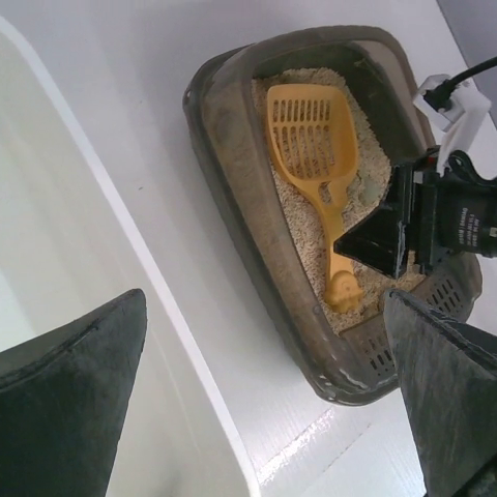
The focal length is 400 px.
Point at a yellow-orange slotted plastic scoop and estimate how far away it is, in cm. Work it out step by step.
Location: (312, 139)
Endpoints: (301, 83), (346, 311)
Size in the image = sqrt((346 - 301)^2 + (311 - 83)^2) = 232 px
Physical size ≈ 24.6 cm
Distance from the camera = focal length * physical size / size in the image = 400 * 24.6 / 232 = 42.4 cm
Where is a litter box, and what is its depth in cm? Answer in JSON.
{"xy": [348, 364], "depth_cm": 34.3}
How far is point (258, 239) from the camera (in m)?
0.34
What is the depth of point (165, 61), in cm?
40.7
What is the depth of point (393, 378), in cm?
37.8
